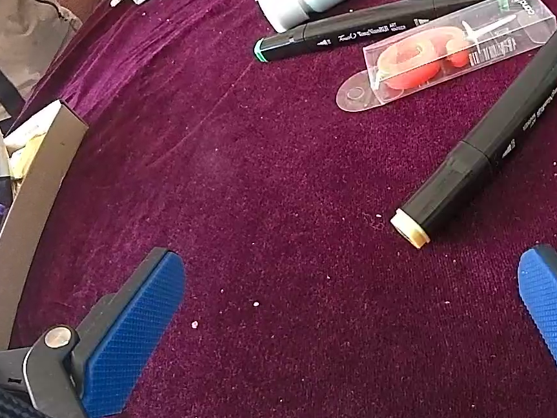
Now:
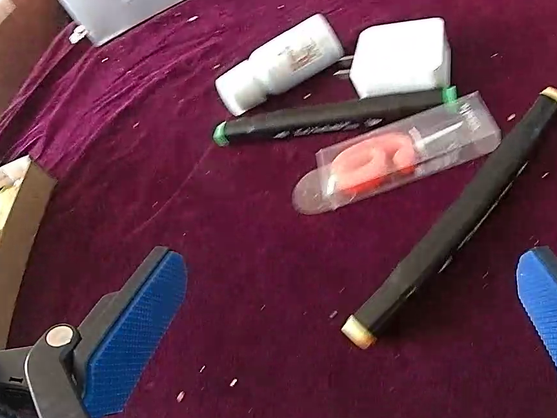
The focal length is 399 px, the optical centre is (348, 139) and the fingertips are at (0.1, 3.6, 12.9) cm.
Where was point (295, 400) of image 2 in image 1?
[329, 320]
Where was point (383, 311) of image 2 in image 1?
[438, 203]
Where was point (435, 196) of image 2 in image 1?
[491, 84]
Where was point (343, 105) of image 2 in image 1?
[389, 7]
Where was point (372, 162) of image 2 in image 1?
[422, 53]
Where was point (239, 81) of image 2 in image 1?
[280, 0]
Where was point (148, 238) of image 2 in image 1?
[177, 161]
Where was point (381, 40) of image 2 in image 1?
out of view
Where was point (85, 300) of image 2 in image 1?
[107, 231]
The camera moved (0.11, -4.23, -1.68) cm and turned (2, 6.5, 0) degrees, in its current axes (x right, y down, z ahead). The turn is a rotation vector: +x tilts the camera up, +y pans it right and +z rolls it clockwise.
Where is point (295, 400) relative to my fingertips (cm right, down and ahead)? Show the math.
In image 1: (329, 320)
Lens distortion: too large to triangulate
Estimated depth: about 14.0 cm
Right of the camera: about -2.2 cm
Down from the camera: about 10.9 cm
Offset = (right, down, depth) - fingertips = (-2.2, 10.9, 14.0) - (0.1, 3.6, 12.9) = (-2.3, 7.3, 1.1) cm
Between the fingers? no
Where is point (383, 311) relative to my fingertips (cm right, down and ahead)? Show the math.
In image 1: (438, 203)
Lens distortion: too large to triangulate
Estimated depth: about 14.3 cm
Right of the camera: about 1.4 cm
Down from the camera: about 6.6 cm
Offset = (right, down, depth) - fingertips = (1.4, 6.6, 14.3) - (0.1, 3.6, 12.9) = (1.3, 3.0, 1.4) cm
Between the fingers? no
